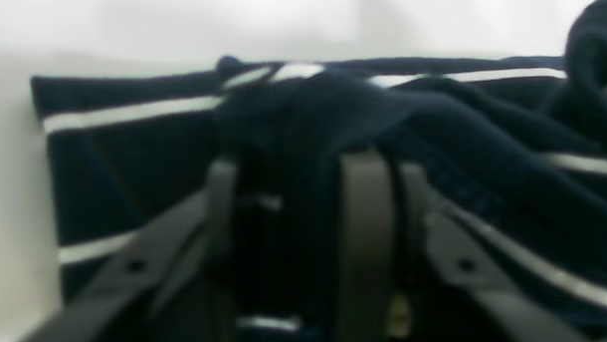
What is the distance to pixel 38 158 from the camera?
0.117 m

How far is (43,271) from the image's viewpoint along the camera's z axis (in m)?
0.112

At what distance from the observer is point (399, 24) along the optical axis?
18.9 centimetres

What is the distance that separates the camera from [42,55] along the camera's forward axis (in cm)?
12.2

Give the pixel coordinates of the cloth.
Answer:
[301,118]

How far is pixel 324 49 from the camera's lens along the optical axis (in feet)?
0.552
